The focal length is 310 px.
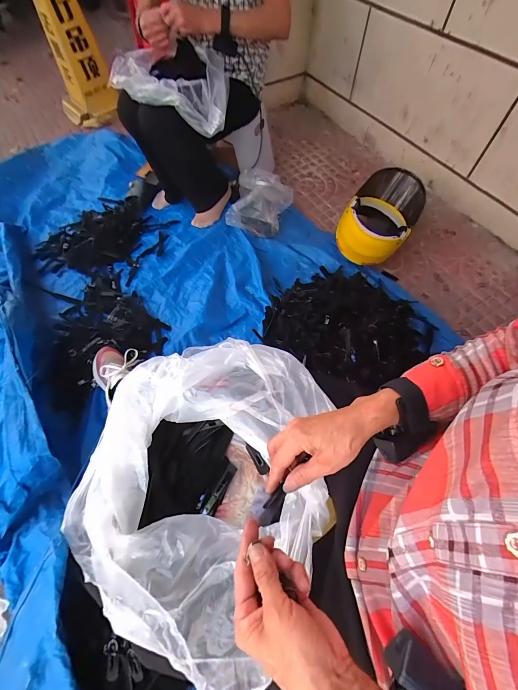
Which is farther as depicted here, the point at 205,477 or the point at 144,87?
the point at 144,87

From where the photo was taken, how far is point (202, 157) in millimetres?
977

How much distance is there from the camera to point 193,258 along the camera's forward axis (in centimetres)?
108.8

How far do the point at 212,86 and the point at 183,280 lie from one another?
54.1 centimetres

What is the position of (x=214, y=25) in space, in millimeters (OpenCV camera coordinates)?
(-115, -837, 801)

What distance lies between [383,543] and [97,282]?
3.441ft

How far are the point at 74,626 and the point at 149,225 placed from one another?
3.697 feet

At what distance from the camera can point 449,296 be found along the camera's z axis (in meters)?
1.038

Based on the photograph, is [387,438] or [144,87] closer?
[387,438]

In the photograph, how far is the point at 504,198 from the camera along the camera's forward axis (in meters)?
1.129

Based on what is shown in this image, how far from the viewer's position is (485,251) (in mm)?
1145

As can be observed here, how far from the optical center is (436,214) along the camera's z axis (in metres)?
1.237

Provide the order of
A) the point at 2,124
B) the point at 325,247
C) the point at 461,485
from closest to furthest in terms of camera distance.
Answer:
the point at 461,485 < the point at 325,247 < the point at 2,124

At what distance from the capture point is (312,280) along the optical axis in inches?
40.83

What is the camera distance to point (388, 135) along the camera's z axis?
130.6 centimetres

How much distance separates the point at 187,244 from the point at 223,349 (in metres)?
0.742

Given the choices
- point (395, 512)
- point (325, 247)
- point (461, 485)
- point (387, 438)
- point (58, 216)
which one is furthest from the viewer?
point (58, 216)

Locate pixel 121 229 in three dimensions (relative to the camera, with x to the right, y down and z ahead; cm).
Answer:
(-50.9, -42.8, 113.0)

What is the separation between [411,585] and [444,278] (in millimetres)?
1060

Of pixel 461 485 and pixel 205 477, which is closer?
pixel 461 485

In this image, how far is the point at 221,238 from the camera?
113.4 cm

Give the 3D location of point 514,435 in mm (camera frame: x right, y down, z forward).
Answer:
(149, 52, 178)

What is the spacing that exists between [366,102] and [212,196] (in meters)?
0.775
